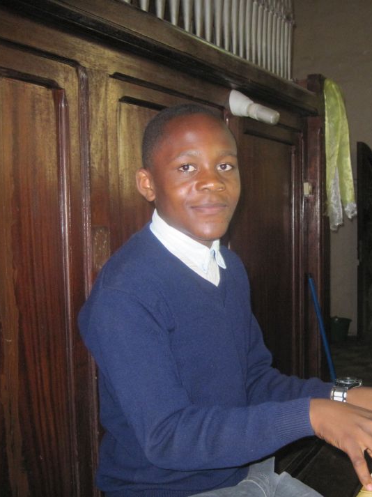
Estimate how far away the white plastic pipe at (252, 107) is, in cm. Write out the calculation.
Edge pixels: (228, 97), (278, 123)
Physical size ≈ 29.0 cm
Size in pixels = √((278 − 228)² + (123 − 97)²) = 56 px
Focal length ≈ 570 px
Depth = focal length × physical size ÷ size in pixels = 570 × 29.0 ÷ 56 = 295.2 cm
